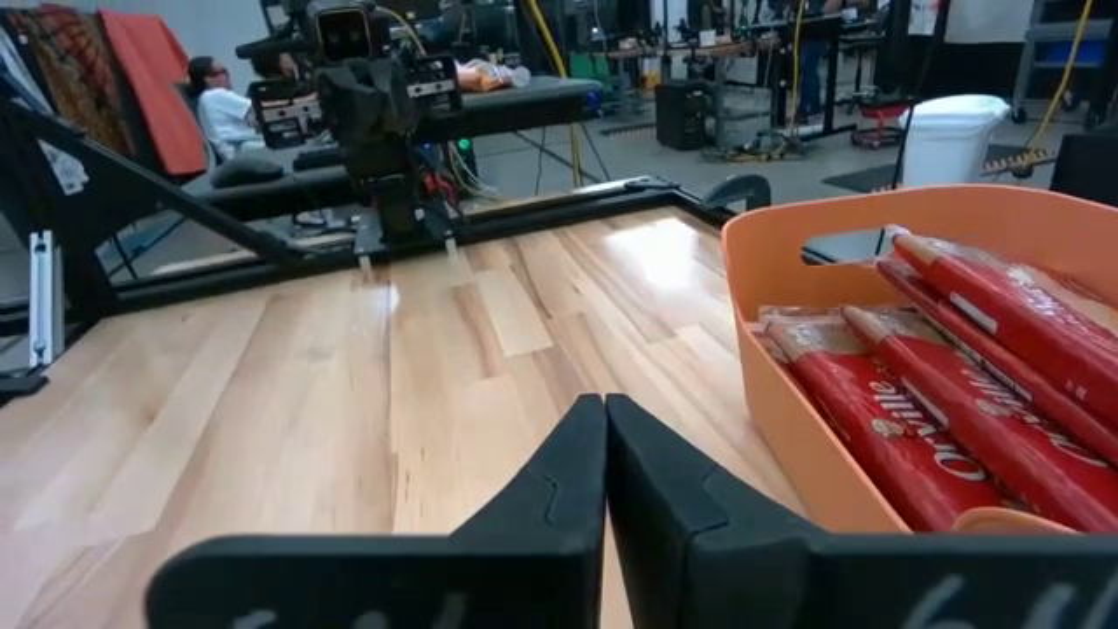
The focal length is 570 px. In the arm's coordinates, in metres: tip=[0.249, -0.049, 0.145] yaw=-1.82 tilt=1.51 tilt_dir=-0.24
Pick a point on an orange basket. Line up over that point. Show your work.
Orange basket: pixel (1050, 229)
Spot straight below the gripper: below the picture
Offset right in the picture ≈ 0.257 m
Offset up in the picture ≈ 0.208 m
Picture right, in the arm's axes = (cos(yaw), sin(yaw)) = (cos(-1.82), sin(-1.82)) = (-0.247, -0.969)
Picture up, in the arm's axes = (-sin(yaw), cos(yaw)) = (0.969, -0.247)
Move = offset right × picture right + offset up × picture up = 0.257 × (-0.247, -0.969) + 0.208 × (0.969, -0.247) = (0.138, -0.300) m
Goal = tip + move = (0.249, -0.049) + (0.138, -0.300) = (0.387, -0.349) m
Length of the move = √(0.138² + (-0.300)²) = 0.330 m
Lined up before moving (within 0.02 m)? 0.330 ≥ 0.02, so no
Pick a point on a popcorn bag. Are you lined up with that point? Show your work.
Popcorn bag: pixel (1050, 470)
Spot straight below the gripper: below the picture
Offset right in the picture ≈ 0.144 m
Offset up in the picture ≈ 0.055 m
Picture right, in the arm's axes = (cos(yaw), sin(yaw)) = (cos(-1.82), sin(-1.82)) = (-0.247, -0.969)
Picture up, in the arm's axes = (-sin(yaw), cos(yaw)) = (0.969, -0.247)
Move = offset right × picture right + offset up × picture up = 0.144 × (-0.247, -0.969) + 0.055 × (0.969, -0.247) = (0.018, -0.153) m
Goal = tip + move = (0.249, -0.049) + (0.018, -0.153) = (0.267, -0.202) m
Length of the move = √(0.018² + (-0.153)²) = 0.154 m
Lined up (within 0.02 m)? 0.154 ≥ 0.02, so no
